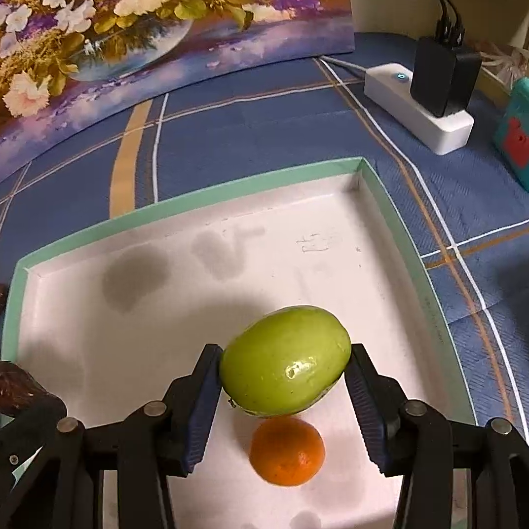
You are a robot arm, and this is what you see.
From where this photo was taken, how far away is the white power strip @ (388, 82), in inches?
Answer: 9.2 inches.
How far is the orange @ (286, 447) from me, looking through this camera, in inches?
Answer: 4.6 inches.
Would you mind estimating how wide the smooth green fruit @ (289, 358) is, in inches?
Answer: 1.9 inches.
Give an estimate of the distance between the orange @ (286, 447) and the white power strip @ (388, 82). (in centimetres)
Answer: 29.9 centimetres.
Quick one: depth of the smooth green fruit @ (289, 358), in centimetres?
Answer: 9.8 centimetres.
